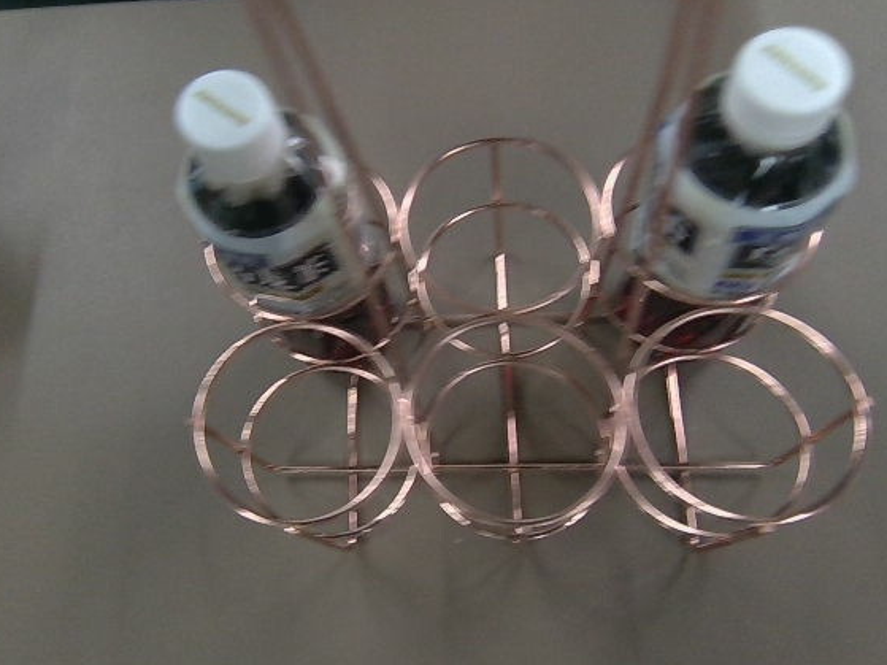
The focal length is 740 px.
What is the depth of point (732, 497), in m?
0.394
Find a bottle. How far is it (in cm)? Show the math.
Position in the image: (765, 170)
Endpoints: (666, 283), (837, 44)
Apparent size = √((837 − 666)² + (283 − 44)²) = 294 px
Real size ≈ 11.6 cm
Distance from the camera = focal length × real size / apparent size = 740 × 11.6 / 294 = 29.2 cm
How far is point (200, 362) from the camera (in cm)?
45.4
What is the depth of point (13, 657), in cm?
38.9
